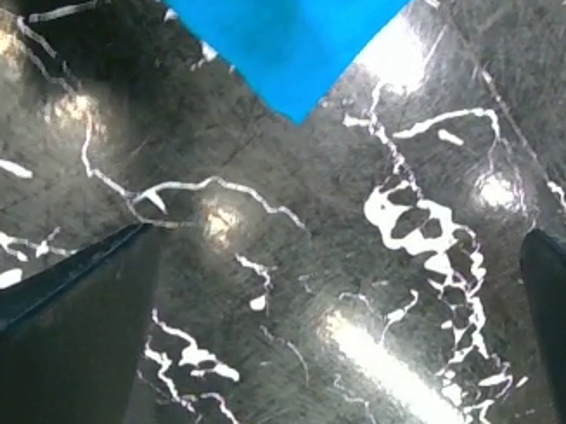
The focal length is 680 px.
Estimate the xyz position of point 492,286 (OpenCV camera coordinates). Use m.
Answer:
(0.087, 0.031, 0.276)

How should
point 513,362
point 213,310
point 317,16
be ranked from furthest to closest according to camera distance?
point 513,362 > point 213,310 > point 317,16

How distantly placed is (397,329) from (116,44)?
0.157 metres

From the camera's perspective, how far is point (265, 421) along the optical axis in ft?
0.929

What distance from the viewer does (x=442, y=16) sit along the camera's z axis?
20.9cm

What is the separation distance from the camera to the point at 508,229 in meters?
0.262

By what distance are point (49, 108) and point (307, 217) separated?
0.090 metres

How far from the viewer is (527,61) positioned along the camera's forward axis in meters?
0.224

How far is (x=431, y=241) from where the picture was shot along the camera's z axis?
25.6cm

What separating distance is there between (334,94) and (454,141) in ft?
0.164

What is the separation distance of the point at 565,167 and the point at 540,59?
0.049m

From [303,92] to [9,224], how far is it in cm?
9.8

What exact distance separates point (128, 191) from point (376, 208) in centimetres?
8.5

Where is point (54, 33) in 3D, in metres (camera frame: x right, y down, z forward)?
(-0.062, -0.049, 0.187)

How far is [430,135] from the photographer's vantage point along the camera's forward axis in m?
0.231

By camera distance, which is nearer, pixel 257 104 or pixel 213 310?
pixel 257 104

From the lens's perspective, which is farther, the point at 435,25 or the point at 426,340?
the point at 426,340

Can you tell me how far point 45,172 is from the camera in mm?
207

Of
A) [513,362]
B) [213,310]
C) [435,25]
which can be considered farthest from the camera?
[513,362]

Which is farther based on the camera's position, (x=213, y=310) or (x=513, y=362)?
(x=513, y=362)

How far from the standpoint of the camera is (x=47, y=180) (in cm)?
20.8

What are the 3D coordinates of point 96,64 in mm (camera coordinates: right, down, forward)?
(-52, -42, 193)

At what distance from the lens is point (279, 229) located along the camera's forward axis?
23.6 cm
